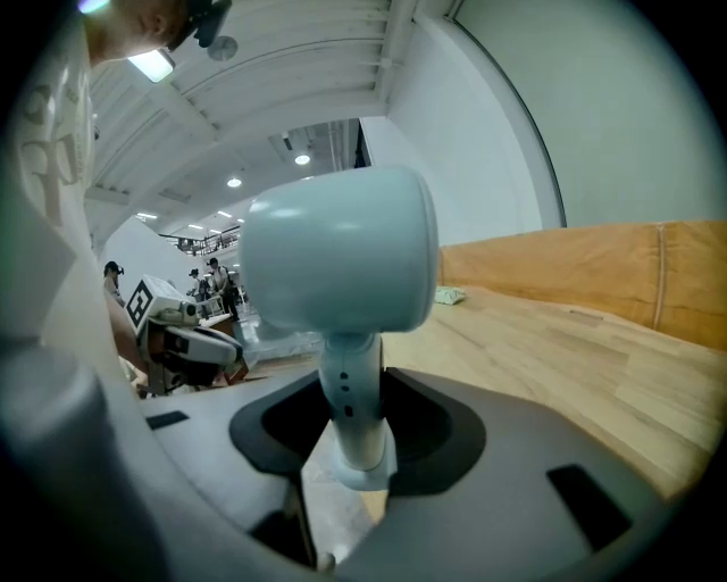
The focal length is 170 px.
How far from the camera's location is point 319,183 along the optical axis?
67 mm

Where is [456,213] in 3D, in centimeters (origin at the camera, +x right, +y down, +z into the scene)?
(65.5, -49.5, 105.3)

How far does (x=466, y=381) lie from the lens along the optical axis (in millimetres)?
289

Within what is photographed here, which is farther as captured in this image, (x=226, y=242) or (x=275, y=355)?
(x=226, y=242)

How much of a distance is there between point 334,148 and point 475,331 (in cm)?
644.6

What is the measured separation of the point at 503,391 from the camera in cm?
22.9

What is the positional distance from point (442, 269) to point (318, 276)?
138.0 cm

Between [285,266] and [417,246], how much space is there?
52 mm

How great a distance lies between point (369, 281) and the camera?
6.4cm

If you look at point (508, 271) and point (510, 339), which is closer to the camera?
point (510, 339)

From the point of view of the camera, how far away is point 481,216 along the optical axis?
836 mm

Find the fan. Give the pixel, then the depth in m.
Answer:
(341, 262), 0.062 m

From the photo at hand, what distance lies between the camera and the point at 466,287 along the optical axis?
982 mm

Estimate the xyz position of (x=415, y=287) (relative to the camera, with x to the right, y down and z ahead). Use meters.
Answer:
(0.021, 0.001, 0.065)

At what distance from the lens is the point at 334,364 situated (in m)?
0.08

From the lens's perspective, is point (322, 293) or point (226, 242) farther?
point (226, 242)

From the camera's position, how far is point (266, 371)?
1530mm

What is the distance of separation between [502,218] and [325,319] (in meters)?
1.01
